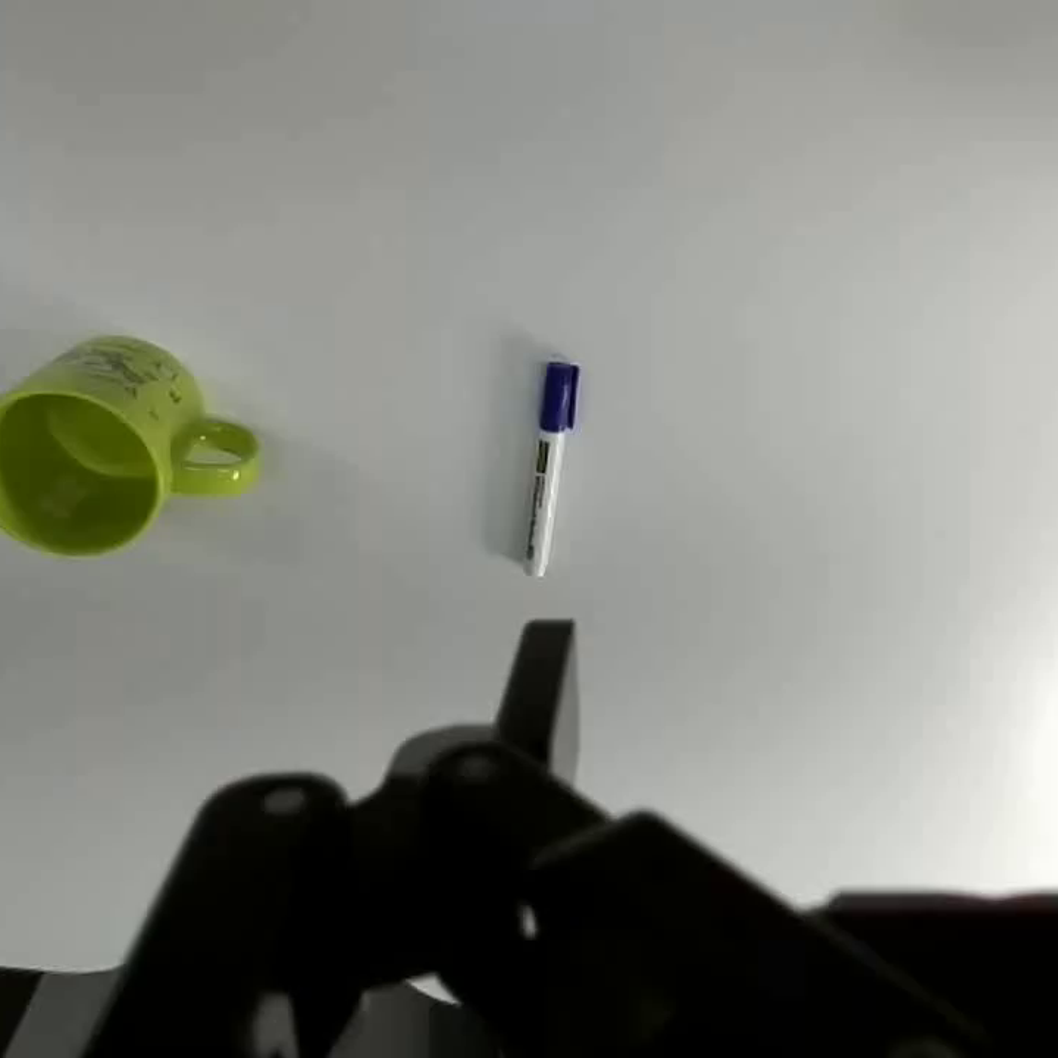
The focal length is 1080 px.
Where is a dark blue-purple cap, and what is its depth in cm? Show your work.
Pixel: (563, 372)
Opposite edges: (556, 432), (563, 362)
Apparent size = √((563 - 556)² + (432 - 362)²) = 70 px
Real size ≈ 4.0 cm
Distance from the camera = focal length · real size / apparent size = 1080 · 4.0 / 70 = 61.7 cm
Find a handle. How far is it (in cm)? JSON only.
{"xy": [203, 479], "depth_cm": 52.8}
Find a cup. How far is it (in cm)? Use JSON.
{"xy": [80, 479], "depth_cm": 57.2}
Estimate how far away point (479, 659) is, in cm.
68.6
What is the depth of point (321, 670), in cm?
67.3
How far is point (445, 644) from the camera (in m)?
0.68
